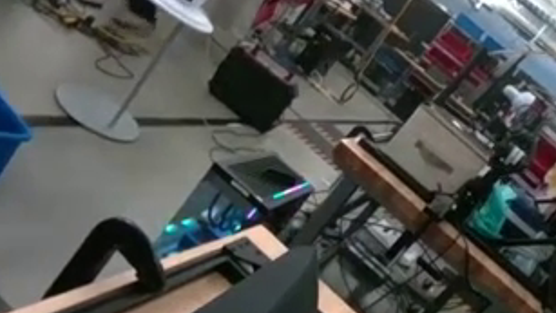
Estimate how far from the lens pixel (475, 176) is. Roughly 1.77 m.
How long would a straight line from pixel (191, 13) to pixel (216, 180) be? Roughly 1.02 m.
Estimate how far from the lens pixel (191, 13) is. Roughly 2.64 m.
How much distance lies between pixel (399, 89) and pixel (201, 18), point to point? Roughly 2.73 m.
What's the distance to pixel (399, 89) from the camera position? Roughly 5.03 m.
Nearer to camera: pixel (216, 180), or pixel (392, 312)? Pixel (216, 180).
how far away is pixel (60, 26) from the camera in this shot Roughly 3.46 m.
Pixel (201, 18) is how far from the camera? Roughly 2.67 m.
